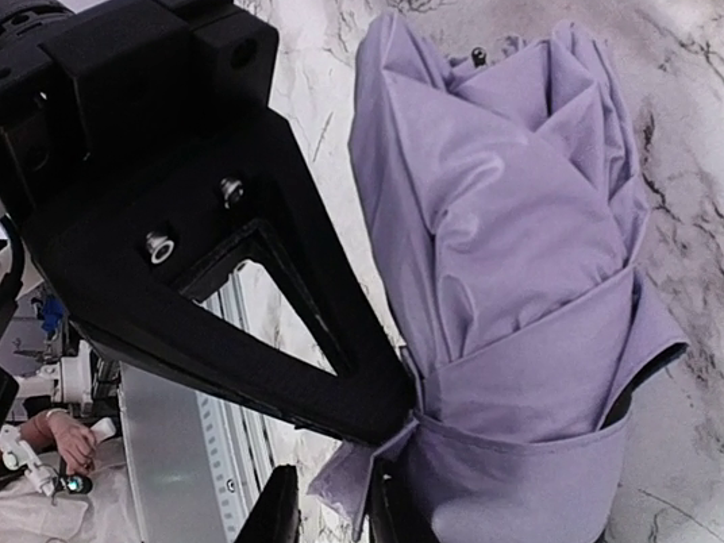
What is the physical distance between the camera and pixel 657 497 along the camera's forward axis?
10.2 cm

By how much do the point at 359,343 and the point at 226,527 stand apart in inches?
12.35

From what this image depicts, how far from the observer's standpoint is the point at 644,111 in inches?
4.39

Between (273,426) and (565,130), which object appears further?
(273,426)

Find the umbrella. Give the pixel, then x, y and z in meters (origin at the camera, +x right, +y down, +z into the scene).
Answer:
(516, 199), at (0.028, -0.013, 0.079)

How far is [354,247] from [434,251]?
133 millimetres

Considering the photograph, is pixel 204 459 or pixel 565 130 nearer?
pixel 565 130

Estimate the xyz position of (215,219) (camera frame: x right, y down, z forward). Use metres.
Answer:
(-0.032, -0.011, 0.099)

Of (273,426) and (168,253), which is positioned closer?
(168,253)

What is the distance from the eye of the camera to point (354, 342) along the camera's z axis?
10.0cm

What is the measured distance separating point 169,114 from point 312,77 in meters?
0.178

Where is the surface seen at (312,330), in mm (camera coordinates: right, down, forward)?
(-12, 14, 113)

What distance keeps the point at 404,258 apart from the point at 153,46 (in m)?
0.062

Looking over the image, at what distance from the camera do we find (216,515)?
0.341 meters

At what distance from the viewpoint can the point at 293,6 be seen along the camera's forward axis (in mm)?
275

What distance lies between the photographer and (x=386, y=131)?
3.13 inches

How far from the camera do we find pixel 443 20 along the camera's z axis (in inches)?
6.79

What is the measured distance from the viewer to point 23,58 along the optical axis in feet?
0.200
